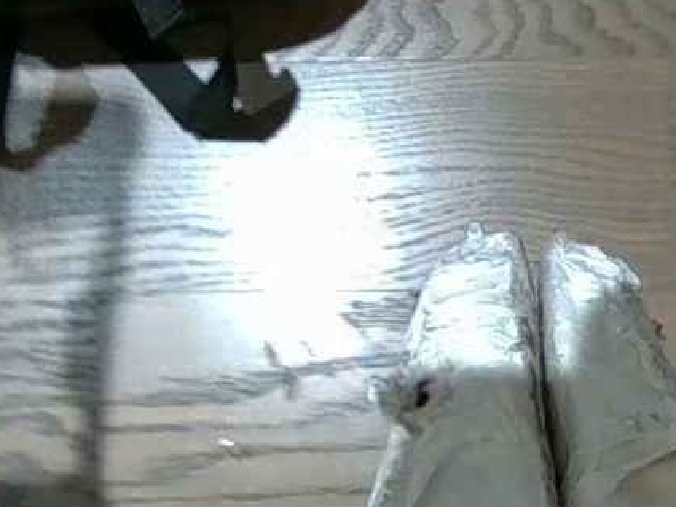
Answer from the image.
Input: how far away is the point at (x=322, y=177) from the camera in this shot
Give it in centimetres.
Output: approx. 59.3 centimeters
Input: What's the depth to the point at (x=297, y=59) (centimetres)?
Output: approx. 60.2 centimeters
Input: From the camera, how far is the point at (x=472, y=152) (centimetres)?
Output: approx. 58.5 centimeters
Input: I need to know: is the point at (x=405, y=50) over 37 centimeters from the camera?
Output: yes
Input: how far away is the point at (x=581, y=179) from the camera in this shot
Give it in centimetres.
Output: approx. 57.7 centimeters
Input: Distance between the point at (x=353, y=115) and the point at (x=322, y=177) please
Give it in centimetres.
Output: approx. 4.0 centimeters
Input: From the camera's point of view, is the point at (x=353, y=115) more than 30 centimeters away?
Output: yes
